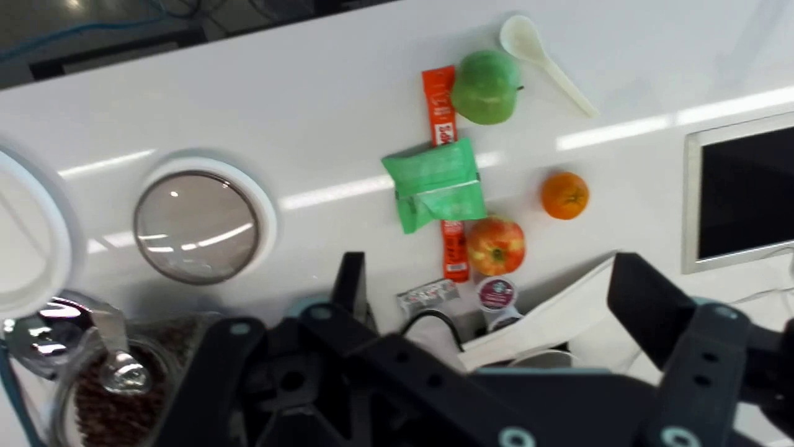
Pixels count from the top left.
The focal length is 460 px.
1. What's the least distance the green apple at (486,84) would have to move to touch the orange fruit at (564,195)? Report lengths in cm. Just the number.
10.7
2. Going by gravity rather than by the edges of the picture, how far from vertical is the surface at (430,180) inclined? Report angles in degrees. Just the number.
77
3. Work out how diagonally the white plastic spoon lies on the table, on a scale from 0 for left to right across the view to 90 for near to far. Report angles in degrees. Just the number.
40
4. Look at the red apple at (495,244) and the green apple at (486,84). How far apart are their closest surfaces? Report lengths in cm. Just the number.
11.0
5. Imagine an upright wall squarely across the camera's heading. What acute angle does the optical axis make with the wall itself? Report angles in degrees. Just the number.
22
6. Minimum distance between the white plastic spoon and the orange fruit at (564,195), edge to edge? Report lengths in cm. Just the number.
6.7
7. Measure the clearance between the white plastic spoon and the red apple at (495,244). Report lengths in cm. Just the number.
13.5
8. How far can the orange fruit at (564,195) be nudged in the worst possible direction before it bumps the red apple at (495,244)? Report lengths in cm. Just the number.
3.9
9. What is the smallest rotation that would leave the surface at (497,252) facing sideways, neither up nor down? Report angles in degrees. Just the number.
84
